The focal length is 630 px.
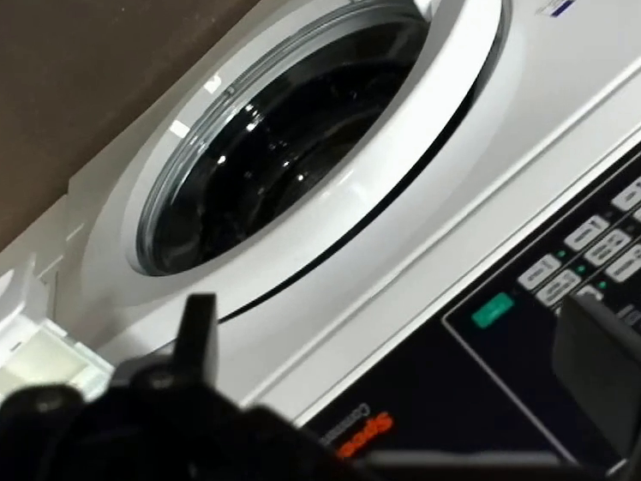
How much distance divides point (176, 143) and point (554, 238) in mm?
590

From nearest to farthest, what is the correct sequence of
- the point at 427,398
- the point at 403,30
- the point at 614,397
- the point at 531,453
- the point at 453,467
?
1. the point at 453,467
2. the point at 614,397
3. the point at 531,453
4. the point at 427,398
5. the point at 403,30

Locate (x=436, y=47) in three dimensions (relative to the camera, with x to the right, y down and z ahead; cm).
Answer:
(9.6, -16.1, 53.6)

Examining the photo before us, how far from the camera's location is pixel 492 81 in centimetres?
53.5

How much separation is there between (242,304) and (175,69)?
72.6 cm

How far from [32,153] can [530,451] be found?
3.353ft

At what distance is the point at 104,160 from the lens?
108.1 cm

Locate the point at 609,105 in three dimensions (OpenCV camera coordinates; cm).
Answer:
(19.4, -9.1, 44.5)

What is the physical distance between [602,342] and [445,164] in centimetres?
37.4

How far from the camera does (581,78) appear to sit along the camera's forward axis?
0.478 m

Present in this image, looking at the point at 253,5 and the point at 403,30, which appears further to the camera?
the point at 253,5

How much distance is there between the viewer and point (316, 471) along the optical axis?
8.5 centimetres

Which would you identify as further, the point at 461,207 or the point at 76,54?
the point at 76,54

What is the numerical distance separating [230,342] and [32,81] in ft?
2.509

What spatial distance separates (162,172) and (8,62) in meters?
0.403

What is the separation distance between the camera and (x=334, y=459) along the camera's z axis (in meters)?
0.088

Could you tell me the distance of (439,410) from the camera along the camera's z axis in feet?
1.194

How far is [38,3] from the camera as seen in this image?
998mm

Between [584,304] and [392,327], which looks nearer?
[584,304]

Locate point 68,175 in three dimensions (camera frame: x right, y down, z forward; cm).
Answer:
(-46.7, -12.1, 113.0)

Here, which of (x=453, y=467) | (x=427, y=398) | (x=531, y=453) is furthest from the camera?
(x=427, y=398)

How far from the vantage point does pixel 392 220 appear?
49.6 cm

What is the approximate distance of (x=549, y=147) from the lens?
45.1cm
